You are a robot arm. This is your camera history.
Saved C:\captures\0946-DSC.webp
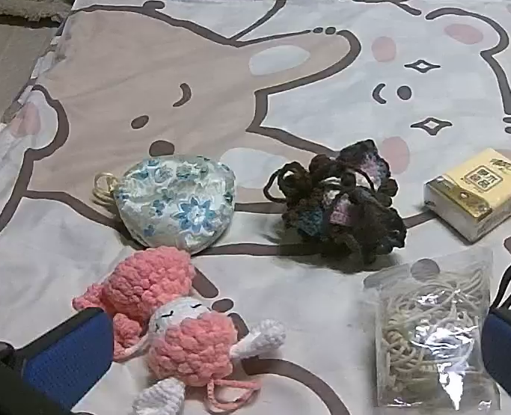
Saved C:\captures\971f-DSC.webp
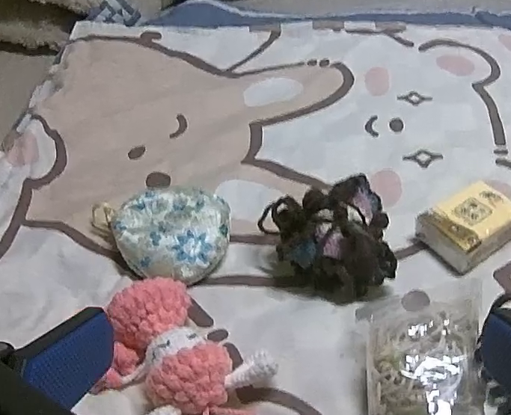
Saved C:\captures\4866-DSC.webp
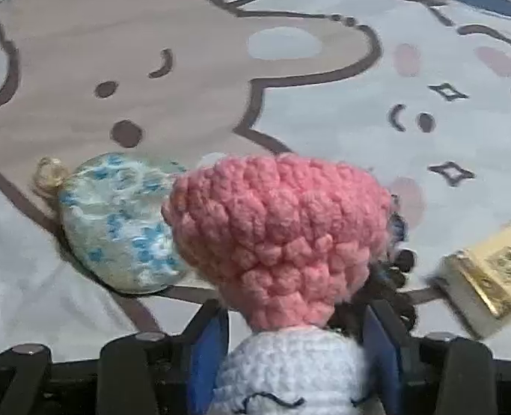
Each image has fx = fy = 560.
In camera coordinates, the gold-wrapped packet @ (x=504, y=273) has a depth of 32.8 cm.
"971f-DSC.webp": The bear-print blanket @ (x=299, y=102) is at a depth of 58.5 cm.
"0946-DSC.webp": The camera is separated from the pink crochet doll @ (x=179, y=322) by 32.1 cm.
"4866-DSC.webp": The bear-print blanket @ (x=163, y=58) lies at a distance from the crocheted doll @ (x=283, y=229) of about 36.2 cm.
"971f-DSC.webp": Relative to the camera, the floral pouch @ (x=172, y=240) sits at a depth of 42.1 cm.
